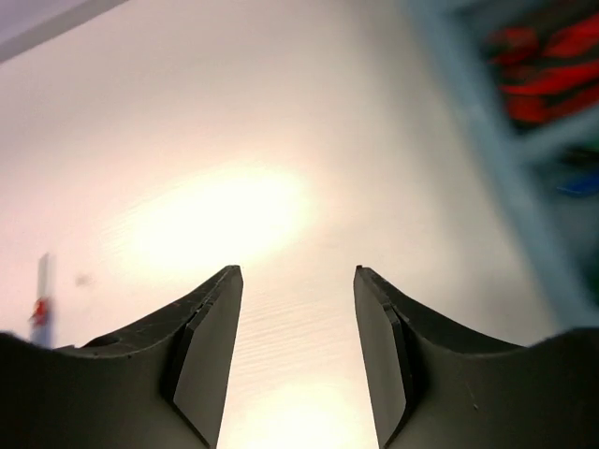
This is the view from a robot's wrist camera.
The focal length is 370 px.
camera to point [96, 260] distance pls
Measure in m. About 0.357m from the camera.
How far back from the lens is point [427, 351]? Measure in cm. Point [427, 351] sits about 6.4cm away.
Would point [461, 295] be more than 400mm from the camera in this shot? nope
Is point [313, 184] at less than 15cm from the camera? nope
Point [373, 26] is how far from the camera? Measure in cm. That's 31.4cm.
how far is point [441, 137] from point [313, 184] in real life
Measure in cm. It comes to 11.2cm.
